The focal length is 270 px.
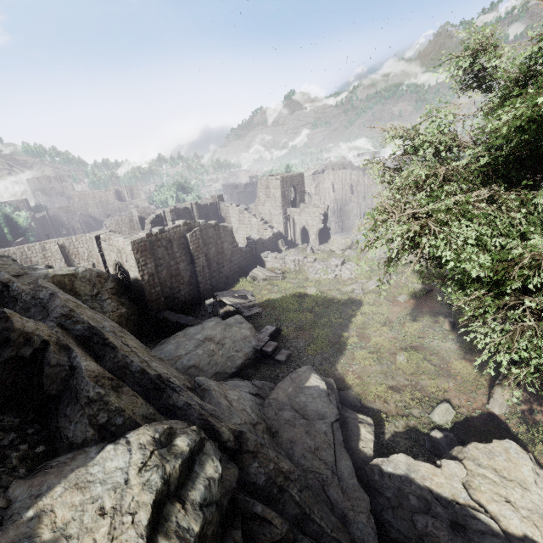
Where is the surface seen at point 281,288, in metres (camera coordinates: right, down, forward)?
(0.91, 1.55, 25.41)

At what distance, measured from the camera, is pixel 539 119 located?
4883 mm

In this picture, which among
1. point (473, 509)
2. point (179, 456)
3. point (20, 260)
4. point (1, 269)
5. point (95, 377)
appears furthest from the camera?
point (20, 260)

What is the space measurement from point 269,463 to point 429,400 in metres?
8.73

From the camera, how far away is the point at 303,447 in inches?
344

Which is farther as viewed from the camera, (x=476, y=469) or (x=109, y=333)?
(x=109, y=333)

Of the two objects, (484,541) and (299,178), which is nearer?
(484,541)

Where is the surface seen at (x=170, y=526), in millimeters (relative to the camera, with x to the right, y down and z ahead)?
(-1423, 3608, 3842)

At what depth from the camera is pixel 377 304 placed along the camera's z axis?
20094mm

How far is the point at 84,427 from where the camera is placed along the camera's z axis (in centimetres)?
534

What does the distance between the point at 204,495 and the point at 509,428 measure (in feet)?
38.3

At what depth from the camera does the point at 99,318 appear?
37.0 ft

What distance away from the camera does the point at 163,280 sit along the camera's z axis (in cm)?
2166

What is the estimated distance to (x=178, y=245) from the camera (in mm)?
22453

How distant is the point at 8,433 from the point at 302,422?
313 inches

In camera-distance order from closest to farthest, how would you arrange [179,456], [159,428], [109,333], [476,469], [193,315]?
[179,456] → [159,428] → [476,469] → [109,333] → [193,315]

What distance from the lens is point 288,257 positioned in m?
29.7

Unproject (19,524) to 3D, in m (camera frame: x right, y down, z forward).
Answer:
(-3.57, 3.59, 3.84)

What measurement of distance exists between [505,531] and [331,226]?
60.6 meters

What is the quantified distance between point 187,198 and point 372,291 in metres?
69.6

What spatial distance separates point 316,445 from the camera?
8805 millimetres

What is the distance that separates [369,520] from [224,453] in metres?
4.00

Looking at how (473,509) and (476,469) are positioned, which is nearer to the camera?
(473,509)
